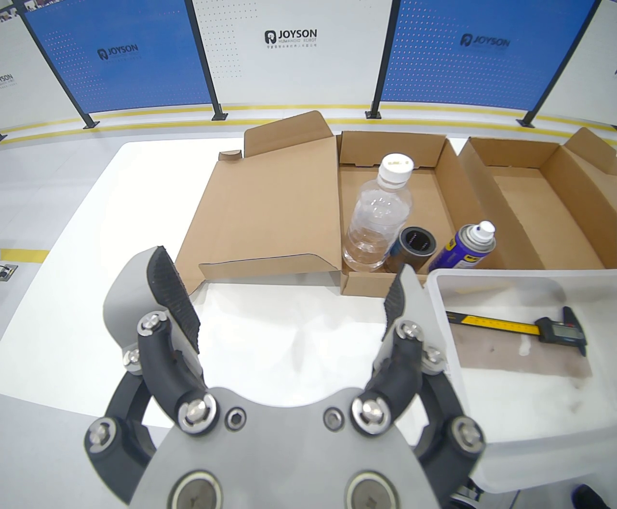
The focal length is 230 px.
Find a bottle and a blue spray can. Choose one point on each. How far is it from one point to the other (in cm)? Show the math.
Bottle: at (382, 211), depth ≈ 25.8 cm
Blue spray can: at (472, 243), depth ≈ 27.1 cm
Offset across the image ≈ 12.2 cm
Depth offset = 27.1 - 25.8 = 1.3 cm
Straight-line distance = sqrt(offset across the image^2 + depth offset^2) = sqrt(12.2^2 + 1.3^2) = 12.3 cm
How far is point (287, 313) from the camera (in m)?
0.34
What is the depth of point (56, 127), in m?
2.36
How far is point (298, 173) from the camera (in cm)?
42.4
